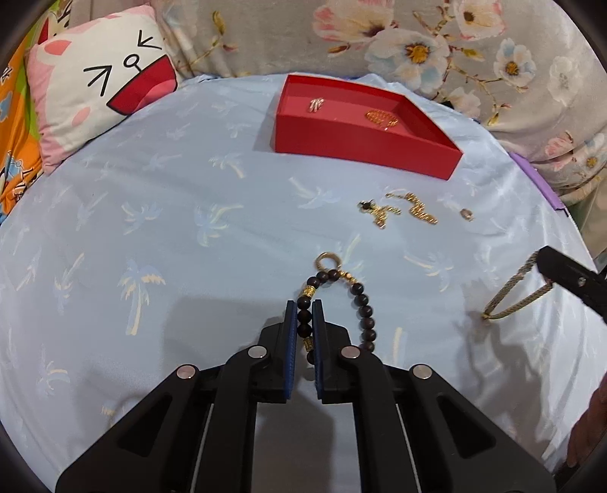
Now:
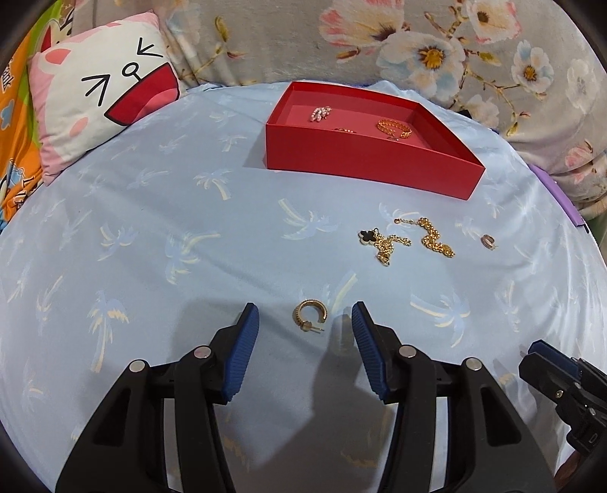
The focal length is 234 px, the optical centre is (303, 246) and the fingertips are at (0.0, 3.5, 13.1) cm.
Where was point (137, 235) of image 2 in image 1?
[162, 209]
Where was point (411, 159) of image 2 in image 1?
[397, 145]
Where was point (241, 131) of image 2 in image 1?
[244, 120]
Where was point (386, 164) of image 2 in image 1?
[377, 149]
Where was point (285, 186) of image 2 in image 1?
[292, 167]
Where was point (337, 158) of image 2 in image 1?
[336, 143]
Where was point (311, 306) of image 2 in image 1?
[328, 257]
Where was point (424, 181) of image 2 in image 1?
[409, 163]
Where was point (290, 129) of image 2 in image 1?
[295, 119]
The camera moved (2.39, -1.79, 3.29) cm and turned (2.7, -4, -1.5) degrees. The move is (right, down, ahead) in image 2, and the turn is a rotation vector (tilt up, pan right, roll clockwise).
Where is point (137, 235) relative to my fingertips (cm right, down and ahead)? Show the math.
Match in image 1: (162, 209)
Lens distortion: too large to triangulate
Estimated depth: about 15.5 cm
Right of the camera: about -13.5 cm
Down from the camera: about -0.9 cm
Offset = (right, down, depth) - fingertips = (-13.5, -0.9, 15.5) - (0.0, 3.5, 13.1) = (-13.5, -4.4, 2.4) cm
If I closed now, would that point be between the fingertips? no
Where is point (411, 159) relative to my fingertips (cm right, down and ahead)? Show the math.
Match in image 1: (397, 145)
Lens distortion: too large to triangulate
Estimated depth: about 20.1 cm
Right of the camera: about 10.5 cm
Down from the camera: about -8.5 cm
Offset = (right, down, depth) - fingertips = (10.5, -8.5, 20.1) - (0.0, 3.5, 13.1) = (10.5, -12.0, 7.0) cm
If I closed now, would that point be between the fingertips? no
